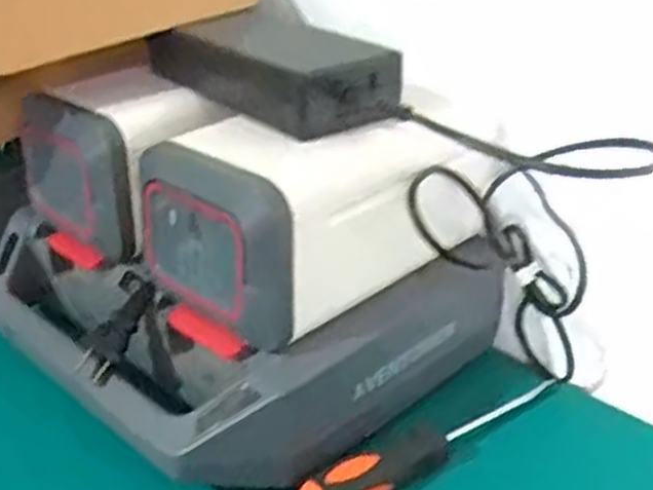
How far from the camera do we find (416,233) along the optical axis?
44.8cm

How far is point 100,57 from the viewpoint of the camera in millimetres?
485

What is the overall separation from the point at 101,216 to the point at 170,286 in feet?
0.268

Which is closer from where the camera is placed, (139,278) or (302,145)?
(302,145)

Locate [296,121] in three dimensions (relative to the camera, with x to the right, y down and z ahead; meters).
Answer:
(-0.016, -0.064, 0.424)

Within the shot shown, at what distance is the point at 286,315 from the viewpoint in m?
0.399

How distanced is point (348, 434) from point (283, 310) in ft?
0.277

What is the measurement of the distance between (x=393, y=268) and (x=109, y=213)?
17.4 cm

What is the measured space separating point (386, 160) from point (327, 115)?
39 mm

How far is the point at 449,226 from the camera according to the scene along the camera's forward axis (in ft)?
1.555

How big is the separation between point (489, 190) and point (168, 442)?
0.767 ft

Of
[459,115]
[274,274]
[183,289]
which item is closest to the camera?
[274,274]

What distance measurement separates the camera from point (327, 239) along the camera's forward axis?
1.340 feet

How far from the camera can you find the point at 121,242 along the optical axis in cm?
48.4

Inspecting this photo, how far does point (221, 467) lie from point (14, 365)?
0.201 m

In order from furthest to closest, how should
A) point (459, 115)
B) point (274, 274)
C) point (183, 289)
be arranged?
point (459, 115) → point (183, 289) → point (274, 274)

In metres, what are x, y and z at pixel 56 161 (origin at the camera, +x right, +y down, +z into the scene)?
(-0.167, -0.052, 0.487)

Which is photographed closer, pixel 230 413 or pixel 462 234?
pixel 230 413

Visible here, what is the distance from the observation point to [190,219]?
0.399 metres

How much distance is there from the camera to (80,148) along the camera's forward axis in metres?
0.462

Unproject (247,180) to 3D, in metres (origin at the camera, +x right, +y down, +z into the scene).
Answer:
(-0.037, -0.031, 0.383)

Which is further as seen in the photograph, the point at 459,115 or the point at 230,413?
the point at 459,115

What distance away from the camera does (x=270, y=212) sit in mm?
381
